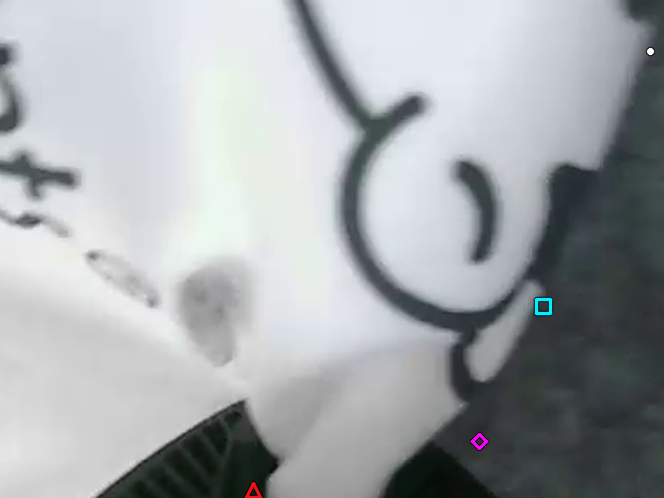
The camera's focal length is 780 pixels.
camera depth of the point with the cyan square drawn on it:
13.3 cm
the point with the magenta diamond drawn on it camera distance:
14.4 cm
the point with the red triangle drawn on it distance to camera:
11.5 cm
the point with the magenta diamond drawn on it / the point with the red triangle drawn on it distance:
4.9 cm
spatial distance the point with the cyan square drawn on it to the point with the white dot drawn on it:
4.4 cm
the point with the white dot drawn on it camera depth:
11.5 cm
